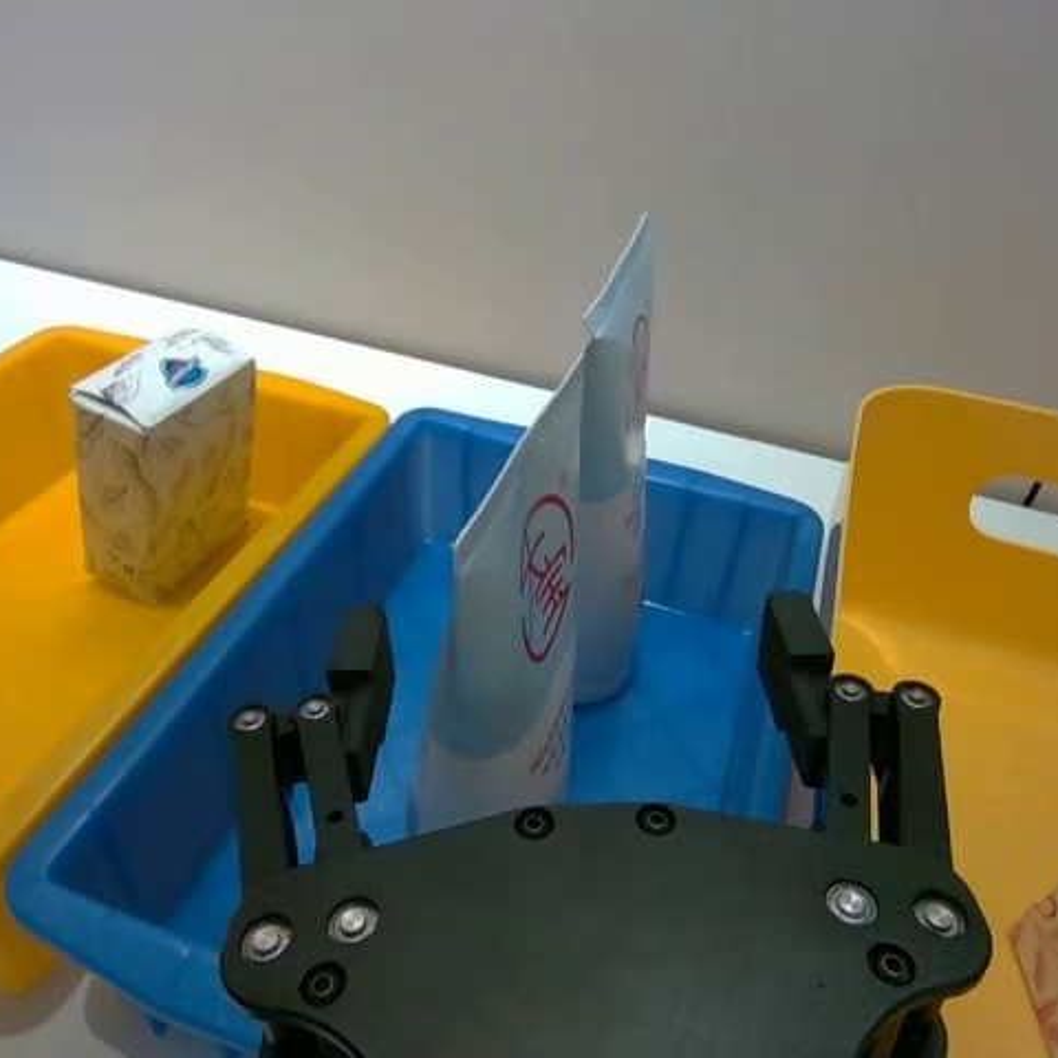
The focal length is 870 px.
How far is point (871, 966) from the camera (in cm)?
9.6
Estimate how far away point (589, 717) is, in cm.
32.4
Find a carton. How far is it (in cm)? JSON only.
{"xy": [164, 419], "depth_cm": 27.7}
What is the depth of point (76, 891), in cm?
19.8
